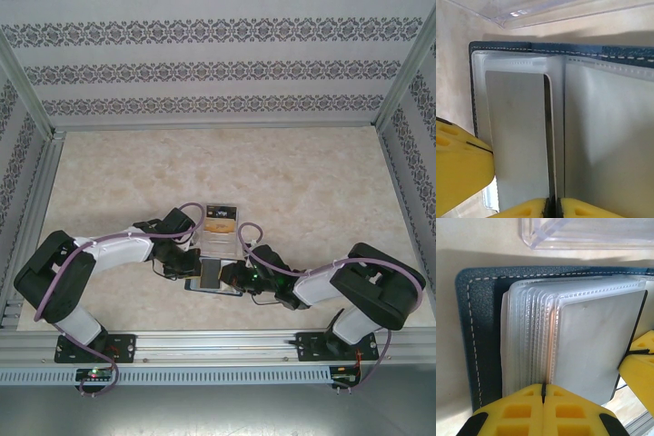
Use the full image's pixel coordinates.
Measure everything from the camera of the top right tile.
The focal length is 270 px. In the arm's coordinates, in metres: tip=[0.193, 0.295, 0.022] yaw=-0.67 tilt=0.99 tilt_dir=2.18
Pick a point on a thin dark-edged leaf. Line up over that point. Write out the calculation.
Thin dark-edged leaf: at (547, 134)
Spot straight below the gripper: (554, 211)
Gap right in the image ≈ -0.007 m
Gap up in the image ≈ 0.025 m
Image right, in the arm's axes = (cos(yaw), sin(yaw)) = (cos(-0.67), sin(-0.67)) = (0.784, -0.621)
Image up, in the arm's axes = (-sin(yaw), cos(yaw)) = (0.621, 0.784)
Move = gap right × image right + gap up × image up = -0.007 × (0.784, -0.621) + 0.025 × (0.621, 0.784) = (0.010, 0.024) m
New position = tip + move = (0.193, 0.295) + (0.010, 0.024) = (0.203, 0.319) m
Length of the move = √(0.010² + 0.024²) = 0.026 m
Lined up already (within 0.02 m)? 0.026 ≥ 0.02, so no
